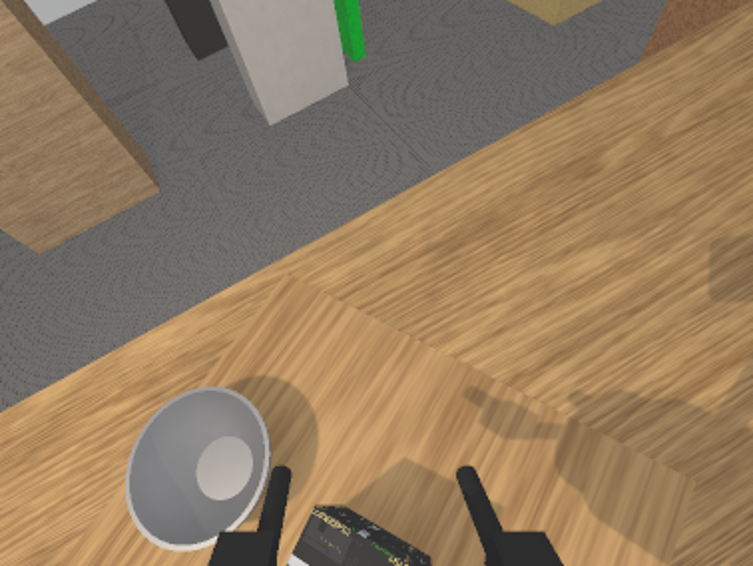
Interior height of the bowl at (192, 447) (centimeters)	4.9
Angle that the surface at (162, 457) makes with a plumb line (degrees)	32
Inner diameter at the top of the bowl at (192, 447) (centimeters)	11.5
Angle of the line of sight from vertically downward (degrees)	32
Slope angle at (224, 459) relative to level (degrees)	0
